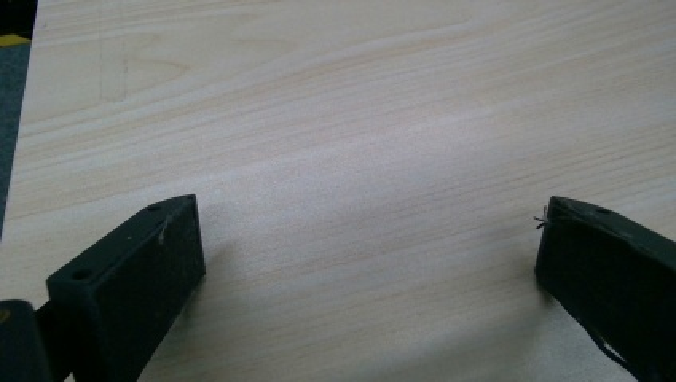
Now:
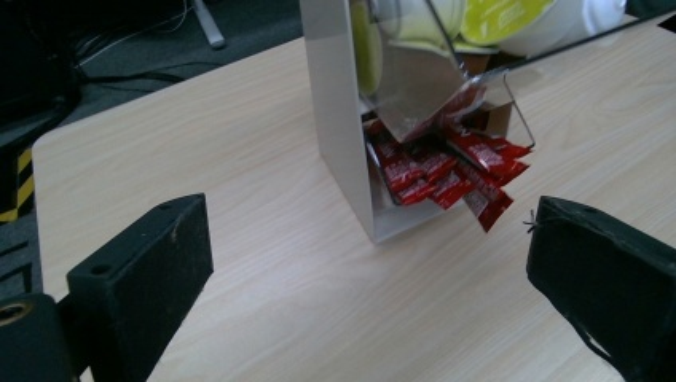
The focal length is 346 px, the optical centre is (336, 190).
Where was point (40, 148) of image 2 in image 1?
out of view
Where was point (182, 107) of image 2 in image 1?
out of view
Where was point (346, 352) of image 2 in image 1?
[572, 70]
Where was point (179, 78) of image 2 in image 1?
out of view
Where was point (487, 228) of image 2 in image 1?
out of view
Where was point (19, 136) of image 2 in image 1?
out of view
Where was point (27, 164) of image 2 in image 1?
out of view
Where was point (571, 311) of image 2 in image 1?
on the gripper
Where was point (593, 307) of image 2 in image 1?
on the gripper
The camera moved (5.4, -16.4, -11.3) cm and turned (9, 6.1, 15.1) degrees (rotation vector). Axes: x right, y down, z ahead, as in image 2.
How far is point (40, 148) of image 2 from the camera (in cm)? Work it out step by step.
Match in image 1: out of view, so can't triangulate
Estimated depth ≈ 40.4 cm
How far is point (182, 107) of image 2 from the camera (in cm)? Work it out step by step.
Match in image 1: out of view, so can't triangulate
Estimated depth ≈ 43.4 cm
